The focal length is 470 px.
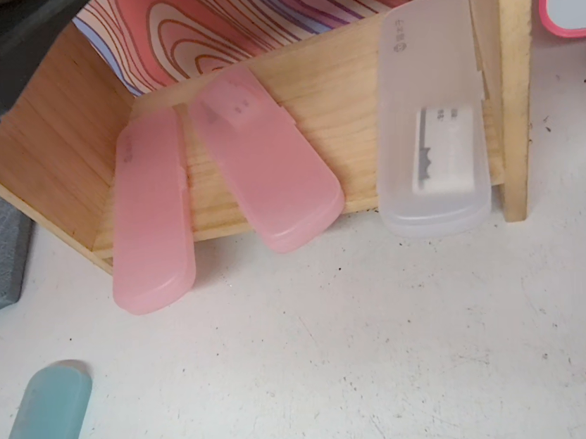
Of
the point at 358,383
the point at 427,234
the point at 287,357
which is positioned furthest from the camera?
the point at 287,357

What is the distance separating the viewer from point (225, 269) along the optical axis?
1.569 ft

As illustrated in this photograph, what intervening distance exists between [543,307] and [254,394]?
0.764 feet

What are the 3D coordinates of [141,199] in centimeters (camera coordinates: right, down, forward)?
(-14.7, -1.7, 44.9)

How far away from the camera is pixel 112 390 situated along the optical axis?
0.45m

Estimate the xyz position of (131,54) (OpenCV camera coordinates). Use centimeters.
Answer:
(-22.8, -21.3, 66.4)

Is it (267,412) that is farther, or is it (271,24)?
(271,24)

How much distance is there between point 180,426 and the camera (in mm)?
403

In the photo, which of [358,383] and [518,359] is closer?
[518,359]

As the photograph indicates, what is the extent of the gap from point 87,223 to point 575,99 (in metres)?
0.46

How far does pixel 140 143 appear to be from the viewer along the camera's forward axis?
1.627 feet

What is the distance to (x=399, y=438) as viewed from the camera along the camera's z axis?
337mm

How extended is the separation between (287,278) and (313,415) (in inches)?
4.80

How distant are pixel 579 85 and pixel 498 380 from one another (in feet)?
0.85

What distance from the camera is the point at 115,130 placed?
522mm

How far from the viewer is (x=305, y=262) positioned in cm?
44.6

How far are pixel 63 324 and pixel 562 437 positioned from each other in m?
0.49

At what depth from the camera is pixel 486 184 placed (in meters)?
0.32

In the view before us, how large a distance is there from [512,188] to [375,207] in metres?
0.10

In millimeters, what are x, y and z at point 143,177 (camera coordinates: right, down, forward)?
(-150, -38, 466)

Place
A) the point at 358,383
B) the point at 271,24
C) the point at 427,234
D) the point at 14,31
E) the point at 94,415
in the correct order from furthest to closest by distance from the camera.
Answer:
1. the point at 271,24
2. the point at 94,415
3. the point at 358,383
4. the point at 427,234
5. the point at 14,31

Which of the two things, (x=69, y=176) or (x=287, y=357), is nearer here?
(x=287, y=357)

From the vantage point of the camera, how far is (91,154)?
0.48 m
